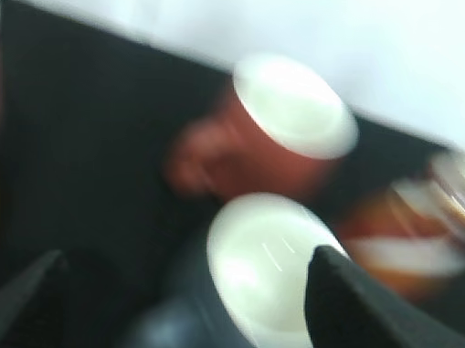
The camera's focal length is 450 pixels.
How far off is the grey mug at (258, 297) from the fingertips in each gripper direction? 2.8 centimeters to the right, then 4.5 centimeters down, then 5.0 centimeters forward.
